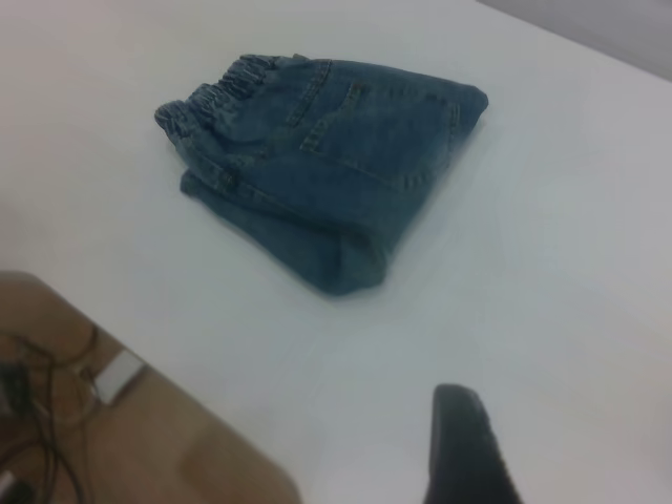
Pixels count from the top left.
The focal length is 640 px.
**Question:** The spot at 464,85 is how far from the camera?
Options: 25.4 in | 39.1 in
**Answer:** 25.4 in

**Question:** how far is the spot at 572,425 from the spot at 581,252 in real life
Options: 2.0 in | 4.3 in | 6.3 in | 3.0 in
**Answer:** 6.3 in

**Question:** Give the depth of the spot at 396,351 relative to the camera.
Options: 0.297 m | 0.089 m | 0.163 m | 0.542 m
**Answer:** 0.542 m

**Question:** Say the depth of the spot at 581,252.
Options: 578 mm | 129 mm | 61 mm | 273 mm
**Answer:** 578 mm

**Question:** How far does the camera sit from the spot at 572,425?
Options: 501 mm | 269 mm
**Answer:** 501 mm

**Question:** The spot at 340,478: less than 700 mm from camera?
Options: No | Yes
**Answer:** Yes

